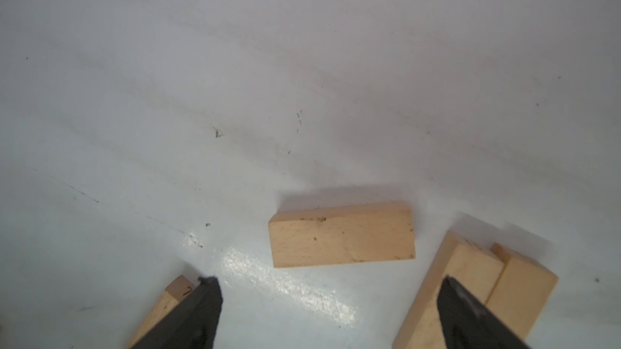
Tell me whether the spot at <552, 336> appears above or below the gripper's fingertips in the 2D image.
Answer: below
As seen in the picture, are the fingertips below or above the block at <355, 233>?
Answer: below
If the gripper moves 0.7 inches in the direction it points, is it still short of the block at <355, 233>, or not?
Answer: yes
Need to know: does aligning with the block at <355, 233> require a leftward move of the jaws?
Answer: no
